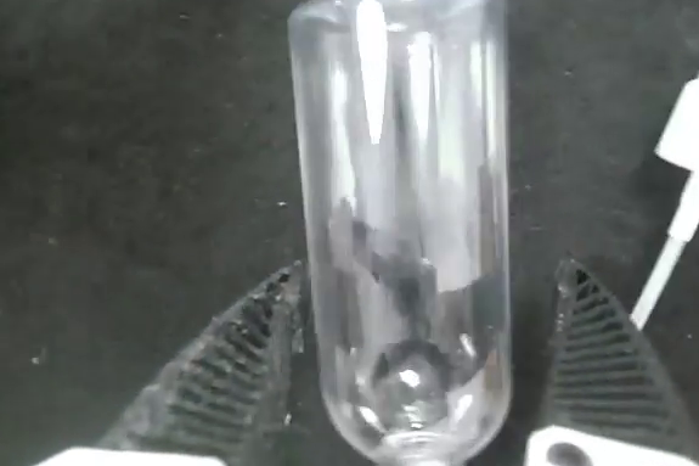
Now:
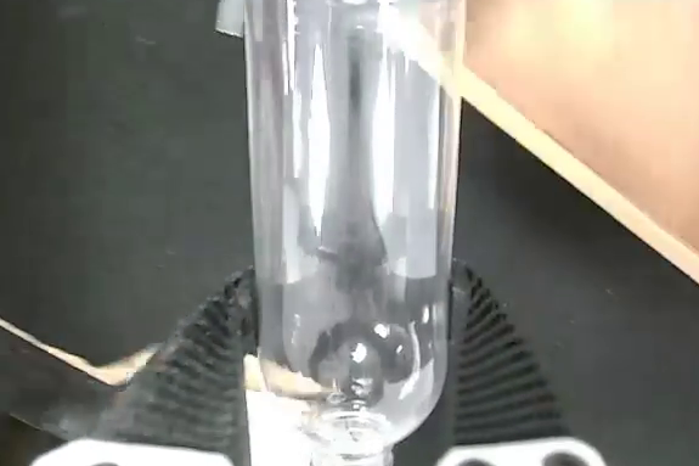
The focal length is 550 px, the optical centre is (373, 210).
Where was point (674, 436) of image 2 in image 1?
out of view
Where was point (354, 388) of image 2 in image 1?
moved
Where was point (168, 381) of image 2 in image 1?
on the gripper
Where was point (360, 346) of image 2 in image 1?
moved
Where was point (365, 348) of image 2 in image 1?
moved
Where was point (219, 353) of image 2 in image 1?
on the gripper
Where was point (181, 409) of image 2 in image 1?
on the gripper
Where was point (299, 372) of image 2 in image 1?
moved
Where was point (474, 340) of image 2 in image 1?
on the gripper
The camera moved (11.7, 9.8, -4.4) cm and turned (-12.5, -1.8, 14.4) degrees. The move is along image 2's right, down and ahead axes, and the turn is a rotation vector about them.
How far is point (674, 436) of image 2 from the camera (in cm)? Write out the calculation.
Match in image 1: out of view, so can't triangulate
Depth by eye ≈ 27.4 cm
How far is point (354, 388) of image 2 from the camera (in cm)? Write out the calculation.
Match in image 1: it moved, so can't triangulate
Depth by eye ≈ 11.0 cm
